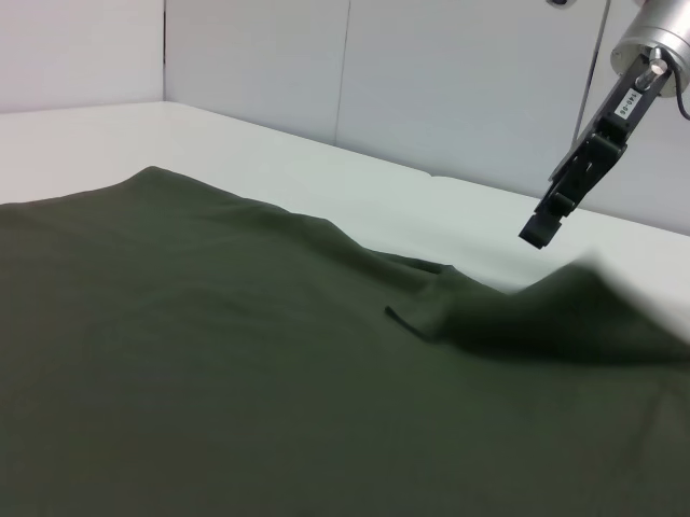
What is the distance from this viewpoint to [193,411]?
377 millimetres

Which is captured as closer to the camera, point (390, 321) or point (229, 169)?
point (390, 321)

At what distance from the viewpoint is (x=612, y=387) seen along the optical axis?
0.450 meters

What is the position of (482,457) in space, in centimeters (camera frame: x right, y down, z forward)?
(8.0, 10.8, 36.7)

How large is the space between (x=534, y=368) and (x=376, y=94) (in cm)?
67.1

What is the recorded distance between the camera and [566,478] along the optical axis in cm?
35.8

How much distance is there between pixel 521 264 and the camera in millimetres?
667

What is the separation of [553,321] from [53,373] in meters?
0.357

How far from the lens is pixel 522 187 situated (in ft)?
3.096

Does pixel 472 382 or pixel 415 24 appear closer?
pixel 472 382

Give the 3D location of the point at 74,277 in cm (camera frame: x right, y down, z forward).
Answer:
(-20.7, 1.1, 52.3)

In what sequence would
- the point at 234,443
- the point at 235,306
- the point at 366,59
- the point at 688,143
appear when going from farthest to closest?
the point at 366,59
the point at 688,143
the point at 235,306
the point at 234,443

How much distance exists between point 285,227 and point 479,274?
0.199 meters

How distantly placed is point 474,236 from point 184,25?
75.7 cm

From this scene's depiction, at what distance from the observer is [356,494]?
0.327m

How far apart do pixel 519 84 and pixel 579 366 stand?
1.805 ft

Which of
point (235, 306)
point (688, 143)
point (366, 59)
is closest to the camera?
point (235, 306)

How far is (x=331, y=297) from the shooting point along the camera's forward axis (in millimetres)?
536

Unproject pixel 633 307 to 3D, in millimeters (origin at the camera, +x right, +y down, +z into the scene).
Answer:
(260, 39, 583)

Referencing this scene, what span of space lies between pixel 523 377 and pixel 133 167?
1.902ft

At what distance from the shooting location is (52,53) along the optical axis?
1.056 metres

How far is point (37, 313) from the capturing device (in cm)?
46.4

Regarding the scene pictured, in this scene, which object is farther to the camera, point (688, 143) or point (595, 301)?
point (688, 143)
